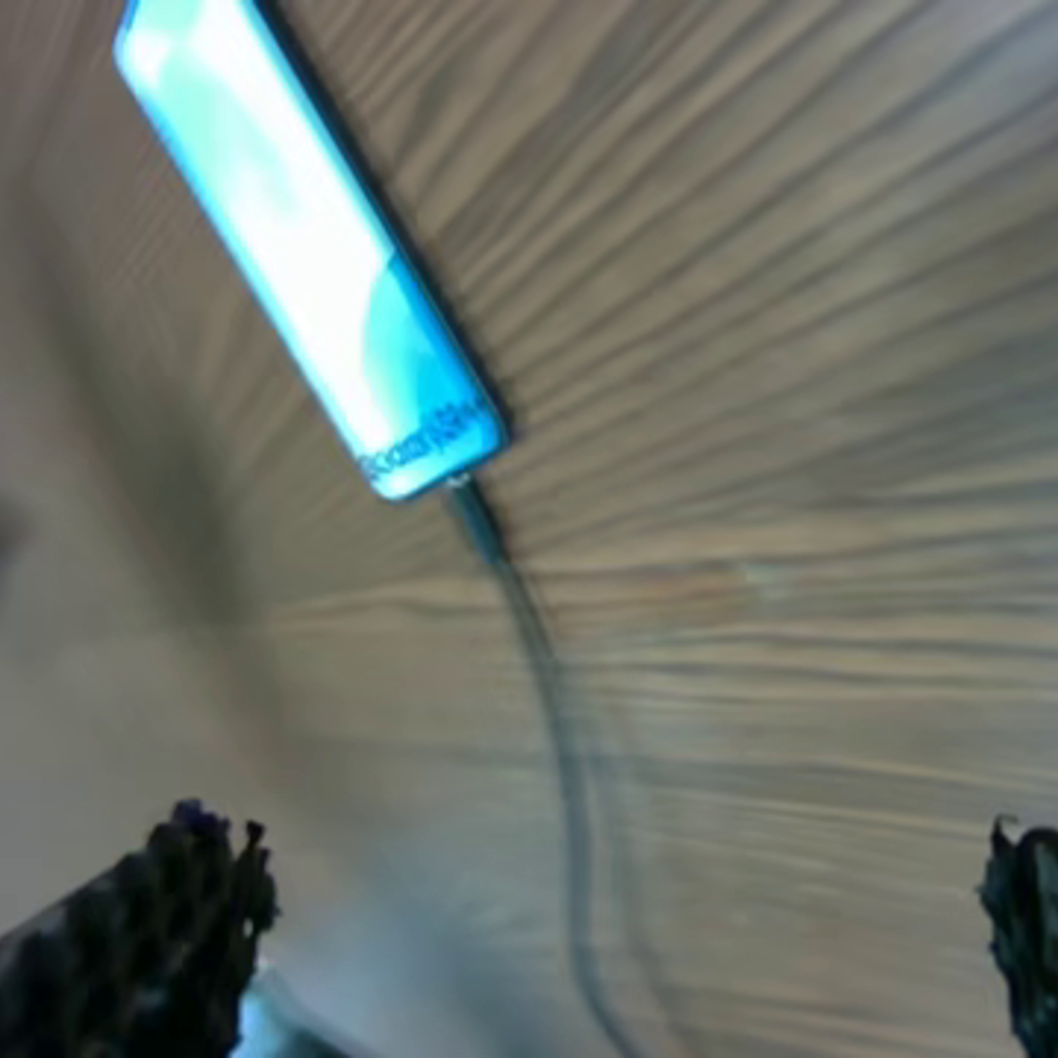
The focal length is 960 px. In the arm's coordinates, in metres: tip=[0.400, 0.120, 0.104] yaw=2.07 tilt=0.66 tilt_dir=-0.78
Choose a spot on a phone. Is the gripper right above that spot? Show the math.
Phone: pixel (213, 63)
Going straight down, the gripper lands at: (1025, 437)
Offset right in the image ~ -0.221 m
Offset up in the image ~ 0.042 m
Image right, in the arm's axes = (cos(yaw), sin(yaw)) = (cos(2.07), sin(2.07)) = (-0.479, 0.878)
Image up, in the arm's axes = (-sin(yaw), cos(yaw)) = (-0.878, -0.479)
Move = offset right * image right + offset up * image up = -0.221 * (-0.479, 0.878) + 0.042 * (-0.878, -0.479) = (0.069, -0.214) m
Goal = tip + move = (0.400, 0.120) + (0.069, -0.214) = (0.469, -0.094) m
Length of the move = sqrt(0.069**2 + (-0.214)**2) = 0.225 m
Lined up (within 0.02 m)? 0.225 >= 0.02, so no
